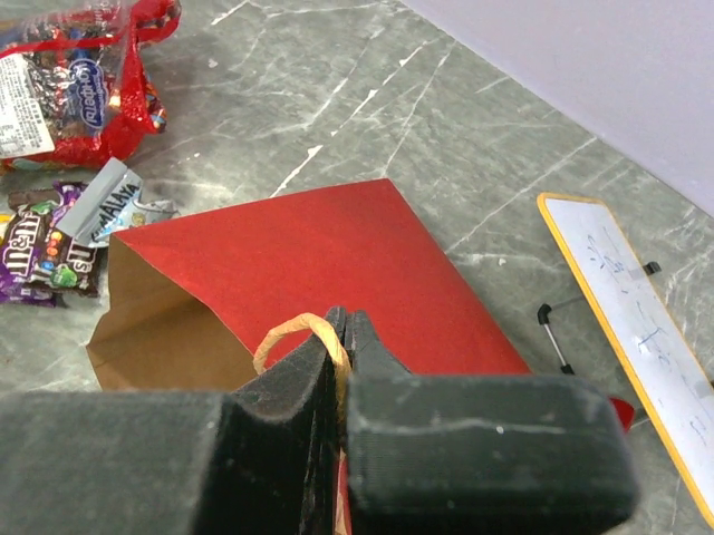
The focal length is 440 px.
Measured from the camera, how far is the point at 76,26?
449 mm

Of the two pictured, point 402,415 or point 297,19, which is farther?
point 297,19

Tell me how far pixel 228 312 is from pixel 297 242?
85mm

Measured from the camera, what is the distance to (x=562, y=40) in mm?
548

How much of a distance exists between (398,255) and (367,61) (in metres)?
0.378

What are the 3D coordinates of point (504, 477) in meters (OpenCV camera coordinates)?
(0.010, 0.016, 0.032)

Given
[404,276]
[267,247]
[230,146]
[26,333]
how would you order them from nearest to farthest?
[267,247], [404,276], [26,333], [230,146]

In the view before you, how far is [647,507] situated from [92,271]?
0.619 metres

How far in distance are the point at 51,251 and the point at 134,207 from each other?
8.4cm

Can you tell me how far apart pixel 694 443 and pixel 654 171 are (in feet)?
1.273

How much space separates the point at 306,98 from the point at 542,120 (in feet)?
1.066

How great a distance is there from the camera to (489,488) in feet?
0.104

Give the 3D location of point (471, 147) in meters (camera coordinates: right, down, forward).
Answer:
(0.138, -0.152, 0.571)

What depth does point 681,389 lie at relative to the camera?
0.410 meters

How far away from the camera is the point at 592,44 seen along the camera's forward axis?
0.529 m

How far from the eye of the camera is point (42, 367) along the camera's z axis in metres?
0.413

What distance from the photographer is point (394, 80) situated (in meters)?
0.588

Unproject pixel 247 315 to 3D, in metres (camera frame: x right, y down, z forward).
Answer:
(-0.053, 0.023, 0.198)

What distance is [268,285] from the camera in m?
0.223

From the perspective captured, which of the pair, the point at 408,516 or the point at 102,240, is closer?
the point at 408,516

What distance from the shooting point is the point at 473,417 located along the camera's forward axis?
1.32 inches

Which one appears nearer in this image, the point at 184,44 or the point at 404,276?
the point at 404,276

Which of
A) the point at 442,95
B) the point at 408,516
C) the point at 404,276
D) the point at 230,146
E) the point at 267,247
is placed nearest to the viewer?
the point at 408,516
